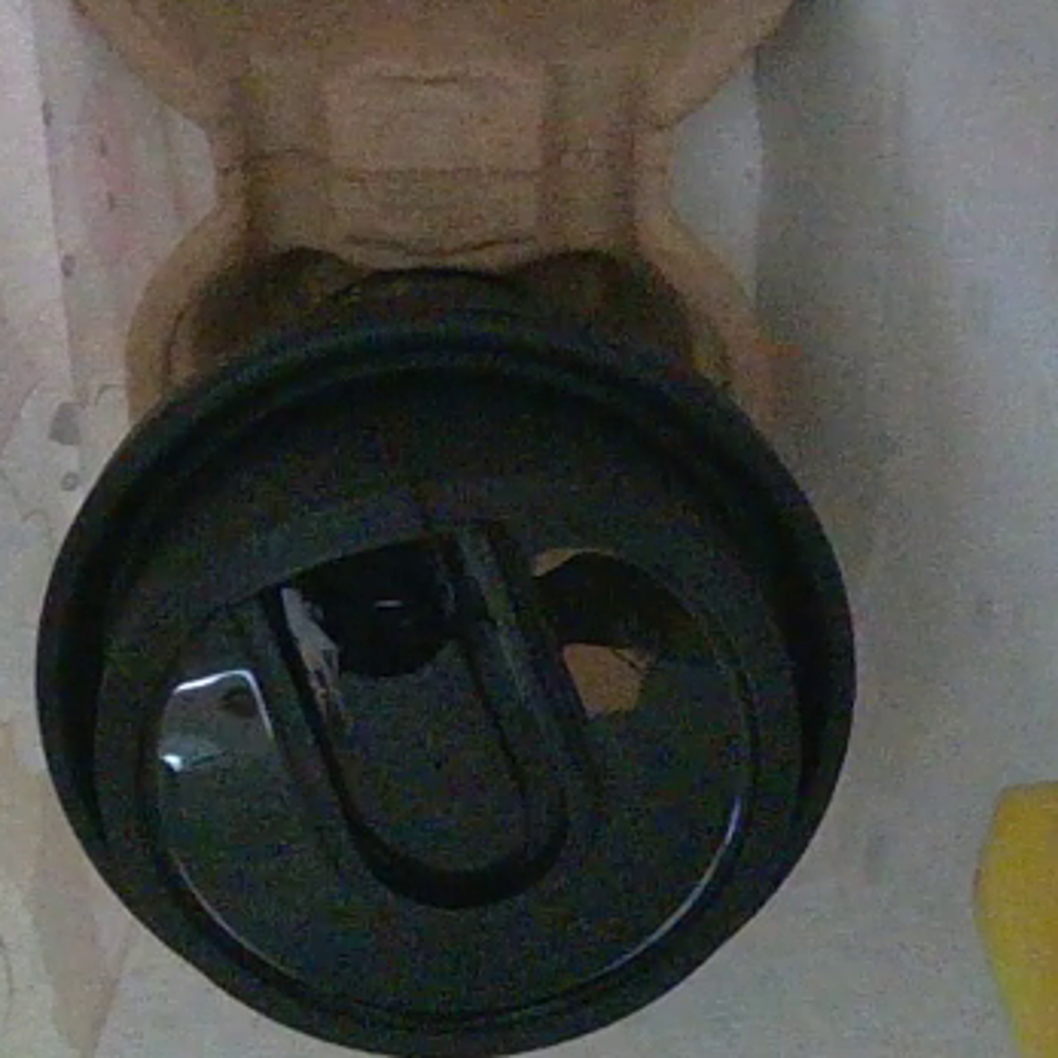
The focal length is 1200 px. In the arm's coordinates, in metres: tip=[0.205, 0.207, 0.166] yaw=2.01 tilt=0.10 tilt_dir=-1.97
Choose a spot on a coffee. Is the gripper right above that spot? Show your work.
Coffee: pixel (440, 696)
Spot straight below the gripper: (438, 656)
Gap right in the image ≈ 0.001 m
Gap up in the image ≈ -0.005 m
Image right, in the arm's axes = (cos(yaw), sin(yaw)) = (cos(2.01), sin(2.01)) = (-0.425, 0.905)
Image up, in the arm's axes = (-sin(yaw), cos(yaw)) = (-0.905, -0.425)
Move = gap right * image right + gap up * image up = 0.001 * (-0.425, 0.905) + (-0.005) * (-0.905, -0.425) = (0.004, 0.003) m
New position = tip + move = (0.205, 0.207) + (0.004, 0.003) = (0.209, 0.210) m
Distance to move = sqrt(0.004^2 + 0.003^2) = 0.005 m
Lined up (within 0.02 m)? 0.005 < 0.02, so yes
